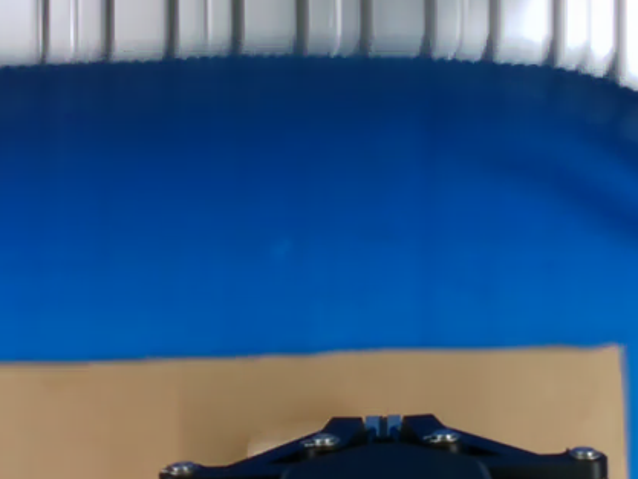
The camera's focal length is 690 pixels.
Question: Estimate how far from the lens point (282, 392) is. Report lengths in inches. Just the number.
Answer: 16.6

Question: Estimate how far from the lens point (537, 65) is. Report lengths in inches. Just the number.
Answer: 17.0

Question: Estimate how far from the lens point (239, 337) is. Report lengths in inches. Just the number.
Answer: 16.9

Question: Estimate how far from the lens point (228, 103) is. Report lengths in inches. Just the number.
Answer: 17.4

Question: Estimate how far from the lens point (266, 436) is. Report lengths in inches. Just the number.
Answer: 16.4

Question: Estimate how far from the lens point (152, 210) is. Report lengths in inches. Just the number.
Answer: 17.3

